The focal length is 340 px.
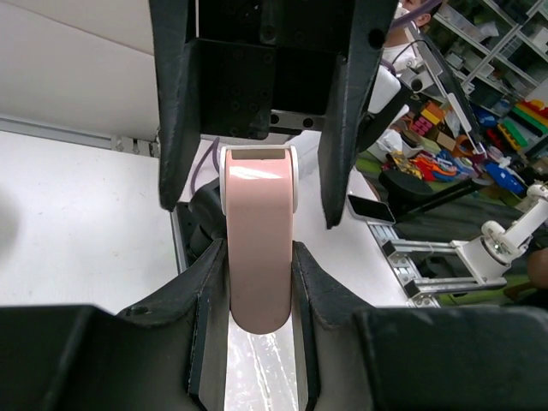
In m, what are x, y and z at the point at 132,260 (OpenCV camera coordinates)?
(-0.206, 0.072, 0.477)

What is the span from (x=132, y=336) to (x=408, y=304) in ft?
2.567

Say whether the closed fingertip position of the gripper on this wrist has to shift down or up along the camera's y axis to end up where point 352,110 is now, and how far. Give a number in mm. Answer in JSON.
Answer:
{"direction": "up", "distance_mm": 56}

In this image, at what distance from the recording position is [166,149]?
125 millimetres

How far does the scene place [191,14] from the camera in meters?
0.137

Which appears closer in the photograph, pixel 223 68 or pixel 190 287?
pixel 190 287

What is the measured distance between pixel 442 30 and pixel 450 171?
72.23 inches

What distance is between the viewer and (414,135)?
421.9 centimetres

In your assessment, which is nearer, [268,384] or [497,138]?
[268,384]

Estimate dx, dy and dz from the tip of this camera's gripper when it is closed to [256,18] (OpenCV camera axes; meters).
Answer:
(-0.004, -0.106, 0.006)

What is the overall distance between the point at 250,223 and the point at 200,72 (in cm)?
8.8

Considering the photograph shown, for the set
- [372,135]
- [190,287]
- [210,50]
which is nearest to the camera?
[190,287]

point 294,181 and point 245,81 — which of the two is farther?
point 245,81

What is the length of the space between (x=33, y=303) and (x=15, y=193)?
16.9 centimetres

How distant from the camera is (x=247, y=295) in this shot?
0.118 meters

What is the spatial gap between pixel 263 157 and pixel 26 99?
2.104ft

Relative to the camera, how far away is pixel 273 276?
116 millimetres

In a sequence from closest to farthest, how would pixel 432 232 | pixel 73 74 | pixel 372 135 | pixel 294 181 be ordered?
pixel 294 181 → pixel 372 135 → pixel 73 74 → pixel 432 232

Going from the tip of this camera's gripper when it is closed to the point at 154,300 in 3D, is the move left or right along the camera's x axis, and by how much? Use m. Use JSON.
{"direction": "left", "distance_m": 0.024}

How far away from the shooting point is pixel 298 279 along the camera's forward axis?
0.321 feet

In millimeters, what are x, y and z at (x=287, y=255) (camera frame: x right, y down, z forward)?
(4, 15, 114)

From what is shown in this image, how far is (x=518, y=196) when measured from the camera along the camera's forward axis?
192.79 inches

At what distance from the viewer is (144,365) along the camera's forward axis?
52mm

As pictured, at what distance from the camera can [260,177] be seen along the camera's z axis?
0.362 ft

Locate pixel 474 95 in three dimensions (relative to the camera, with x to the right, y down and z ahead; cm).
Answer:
(292.4, -169.3, 488.8)

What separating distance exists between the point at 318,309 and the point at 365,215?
845 mm

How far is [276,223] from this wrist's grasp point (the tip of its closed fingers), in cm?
4.0
